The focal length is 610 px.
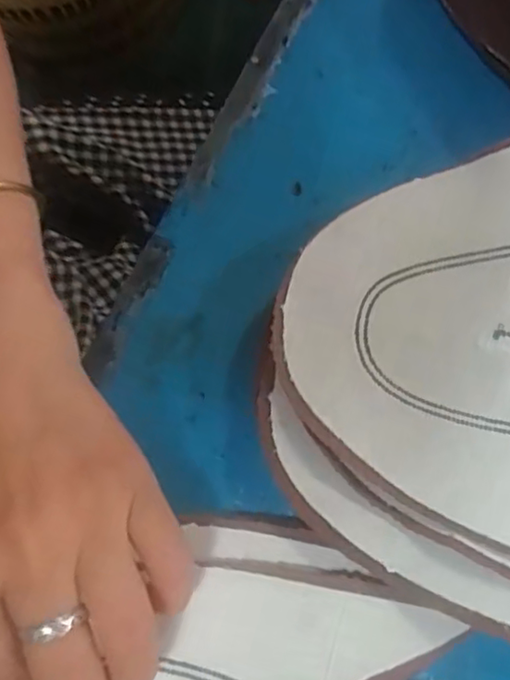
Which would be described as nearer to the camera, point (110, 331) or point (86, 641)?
point (86, 641)

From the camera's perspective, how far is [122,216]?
1.485 feet

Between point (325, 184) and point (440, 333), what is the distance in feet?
0.303

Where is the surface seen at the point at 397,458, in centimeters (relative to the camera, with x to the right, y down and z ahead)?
(5.2, 4.3, 21.3)

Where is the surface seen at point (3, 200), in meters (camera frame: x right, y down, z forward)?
(-0.088, -0.049, 0.247)

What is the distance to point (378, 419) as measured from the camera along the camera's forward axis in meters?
0.221

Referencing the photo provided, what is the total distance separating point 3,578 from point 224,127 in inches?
8.11

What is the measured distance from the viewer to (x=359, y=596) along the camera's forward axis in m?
0.211

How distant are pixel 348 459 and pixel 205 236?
12.0 cm

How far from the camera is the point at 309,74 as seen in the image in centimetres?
29.5

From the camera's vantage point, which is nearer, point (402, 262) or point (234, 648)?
point (234, 648)

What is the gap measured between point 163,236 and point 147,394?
0.226 ft

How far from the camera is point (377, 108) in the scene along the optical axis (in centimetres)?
28.5

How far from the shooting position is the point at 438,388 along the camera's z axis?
0.220m

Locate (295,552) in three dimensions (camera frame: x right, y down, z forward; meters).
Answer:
(0.016, 0.081, 0.226)

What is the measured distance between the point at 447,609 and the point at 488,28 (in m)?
0.241

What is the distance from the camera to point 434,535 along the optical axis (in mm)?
204

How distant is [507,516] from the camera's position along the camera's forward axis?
199mm

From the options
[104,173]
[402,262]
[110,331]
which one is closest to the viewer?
[402,262]

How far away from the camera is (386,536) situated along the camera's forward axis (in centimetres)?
21.1

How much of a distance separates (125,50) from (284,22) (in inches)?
35.61

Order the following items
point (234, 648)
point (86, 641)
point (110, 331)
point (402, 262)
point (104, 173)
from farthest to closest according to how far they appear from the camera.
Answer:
point (104, 173) → point (110, 331) → point (402, 262) → point (234, 648) → point (86, 641)
